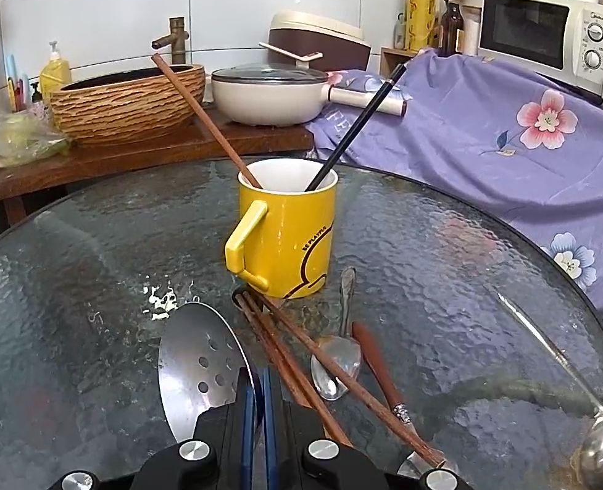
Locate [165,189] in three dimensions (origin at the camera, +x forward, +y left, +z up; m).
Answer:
(0.537, 0.201, 0.086)

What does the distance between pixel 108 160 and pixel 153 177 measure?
183 millimetres

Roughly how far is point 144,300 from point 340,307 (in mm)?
178

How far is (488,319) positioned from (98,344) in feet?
1.159

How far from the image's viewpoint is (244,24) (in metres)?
1.053

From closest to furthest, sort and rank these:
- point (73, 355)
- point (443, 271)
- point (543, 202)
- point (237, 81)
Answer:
point (73, 355), point (443, 271), point (543, 202), point (237, 81)

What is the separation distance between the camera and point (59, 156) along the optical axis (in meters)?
0.690

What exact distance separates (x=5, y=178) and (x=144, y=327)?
613 mm

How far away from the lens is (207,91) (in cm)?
101.6

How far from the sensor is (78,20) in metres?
0.833

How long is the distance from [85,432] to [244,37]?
1182 millimetres

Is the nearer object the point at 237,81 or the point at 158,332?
the point at 158,332

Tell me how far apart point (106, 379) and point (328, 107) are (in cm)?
79.2

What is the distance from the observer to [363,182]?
594 millimetres

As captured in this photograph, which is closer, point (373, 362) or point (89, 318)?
point (373, 362)

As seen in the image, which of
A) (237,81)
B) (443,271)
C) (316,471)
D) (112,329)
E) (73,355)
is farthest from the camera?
(237,81)

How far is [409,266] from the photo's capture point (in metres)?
0.396

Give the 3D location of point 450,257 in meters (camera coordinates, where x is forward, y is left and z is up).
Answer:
(0.420, -0.174, -0.012)

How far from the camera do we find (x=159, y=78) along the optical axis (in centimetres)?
68.6

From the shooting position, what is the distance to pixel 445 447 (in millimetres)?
214

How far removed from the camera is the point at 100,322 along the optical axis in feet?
0.966

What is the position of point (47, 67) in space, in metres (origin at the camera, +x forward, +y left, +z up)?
(0.807, 0.691, 0.525)

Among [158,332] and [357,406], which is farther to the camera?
[158,332]
